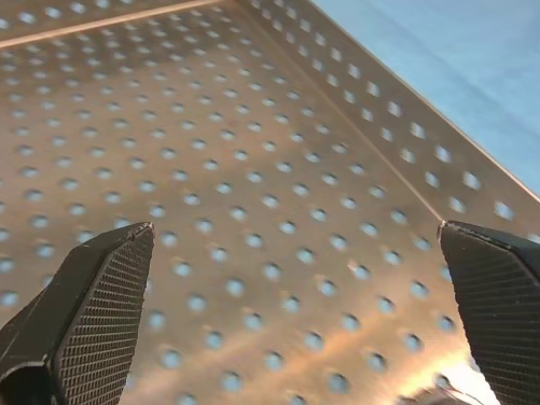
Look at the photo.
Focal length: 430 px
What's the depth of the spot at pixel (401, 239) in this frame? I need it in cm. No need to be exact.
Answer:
~19 centimetres.
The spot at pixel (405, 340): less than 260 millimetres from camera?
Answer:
Yes.
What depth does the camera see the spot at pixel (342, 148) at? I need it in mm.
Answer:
~222 millimetres.
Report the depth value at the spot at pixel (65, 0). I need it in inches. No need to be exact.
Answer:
~9 inches.
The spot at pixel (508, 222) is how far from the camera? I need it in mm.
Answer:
~177 millimetres.
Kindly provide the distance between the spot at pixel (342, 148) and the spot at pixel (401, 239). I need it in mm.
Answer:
~58 millimetres.
